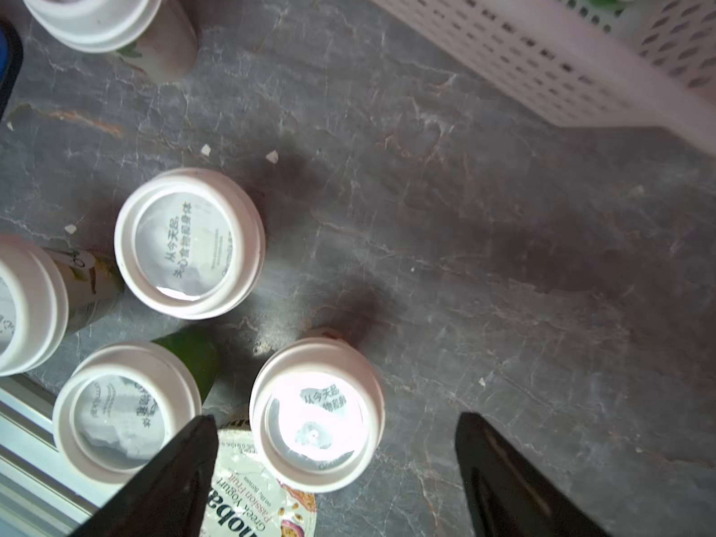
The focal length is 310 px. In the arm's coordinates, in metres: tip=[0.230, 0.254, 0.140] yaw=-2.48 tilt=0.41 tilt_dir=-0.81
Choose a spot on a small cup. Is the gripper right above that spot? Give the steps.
Small cup: pixel (317, 398)
Where the gripper would land: (338, 361)
Error right in the picture ≈ -0.011 m
Error up in the picture ≈ -0.018 m
Picture right, in the arm's axes = (cos(yaw), sin(yaw)) = (cos(-2.48), sin(-2.48)) = (-0.789, -0.614)
Picture up, in the arm's axes = (-sin(yaw), cos(yaw)) = (0.614, -0.789)
Move = error right × picture right + error up × picture up = -0.011 × (-0.789, -0.614) + (-0.018) × (0.614, -0.789) = (-0.002, 0.021) m
Goal = tip + move = (0.230, 0.254) + (-0.002, 0.021) = (0.228, 0.275) m
Length of the move = √((-0.002)² + 0.021²) = 0.021 m
Lined up (within 0.02 m)? 0.021 ≥ 0.02, so no
